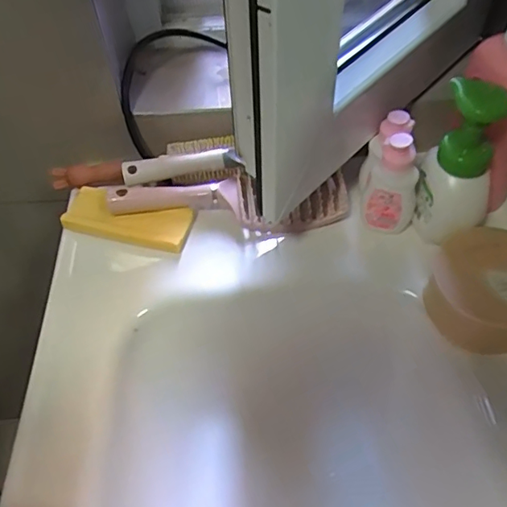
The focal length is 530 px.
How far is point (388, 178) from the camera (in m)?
0.49
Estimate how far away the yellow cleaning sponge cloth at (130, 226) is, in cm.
56.3
